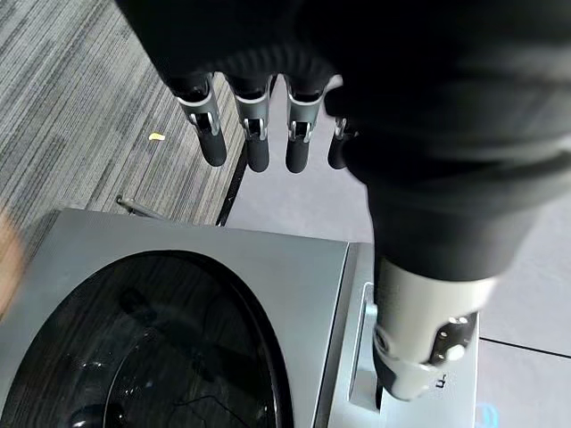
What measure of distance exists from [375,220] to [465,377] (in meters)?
0.291

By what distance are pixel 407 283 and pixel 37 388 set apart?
1.859ft

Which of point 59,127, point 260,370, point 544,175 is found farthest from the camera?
point 59,127

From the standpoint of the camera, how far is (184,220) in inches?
38.16

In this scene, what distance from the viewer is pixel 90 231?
21.33 inches

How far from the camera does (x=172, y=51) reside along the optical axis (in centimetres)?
7.2

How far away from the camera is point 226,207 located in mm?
1142

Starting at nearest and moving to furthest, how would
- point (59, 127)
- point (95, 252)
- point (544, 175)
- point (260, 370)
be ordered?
point (544, 175)
point (260, 370)
point (95, 252)
point (59, 127)

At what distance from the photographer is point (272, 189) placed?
3.663 feet

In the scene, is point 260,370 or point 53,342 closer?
point 260,370

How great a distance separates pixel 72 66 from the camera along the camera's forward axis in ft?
2.031

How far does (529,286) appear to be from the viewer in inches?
28.73

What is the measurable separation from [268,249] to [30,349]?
16.22 inches

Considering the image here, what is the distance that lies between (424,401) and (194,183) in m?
0.919

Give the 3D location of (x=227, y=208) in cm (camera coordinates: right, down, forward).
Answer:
(-26.1, -8.8, 114.2)

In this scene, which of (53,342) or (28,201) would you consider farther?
(28,201)

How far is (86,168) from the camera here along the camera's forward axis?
668 mm

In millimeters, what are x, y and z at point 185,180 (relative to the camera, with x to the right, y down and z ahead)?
(-359, -168, 950)

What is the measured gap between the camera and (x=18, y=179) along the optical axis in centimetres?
55.5

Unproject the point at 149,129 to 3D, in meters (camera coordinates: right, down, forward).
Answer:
(-0.408, -0.290, 0.809)

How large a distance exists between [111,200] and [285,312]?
62.3 cm

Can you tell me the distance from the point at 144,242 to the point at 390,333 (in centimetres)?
48.7
